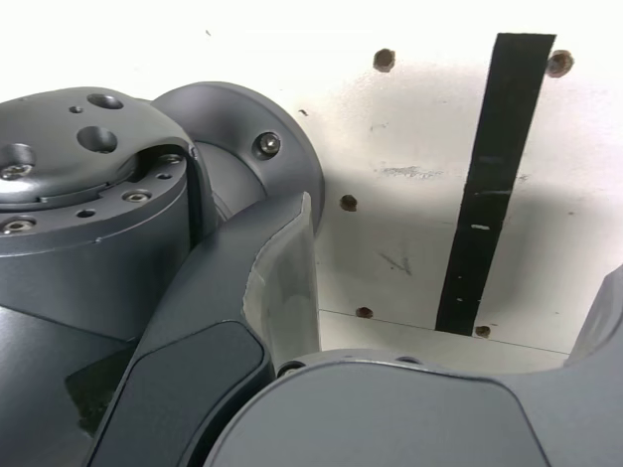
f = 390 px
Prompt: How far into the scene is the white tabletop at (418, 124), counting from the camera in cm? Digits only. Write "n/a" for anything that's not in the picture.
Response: 16.6

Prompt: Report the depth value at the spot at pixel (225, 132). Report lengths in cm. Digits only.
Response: 16.9

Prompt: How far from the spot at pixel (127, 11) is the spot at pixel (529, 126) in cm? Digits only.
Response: 18.0

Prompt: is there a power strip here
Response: no

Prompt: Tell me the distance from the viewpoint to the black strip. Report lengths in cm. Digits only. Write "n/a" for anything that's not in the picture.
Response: 17.1

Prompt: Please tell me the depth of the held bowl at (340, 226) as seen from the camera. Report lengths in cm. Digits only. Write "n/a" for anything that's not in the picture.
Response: n/a

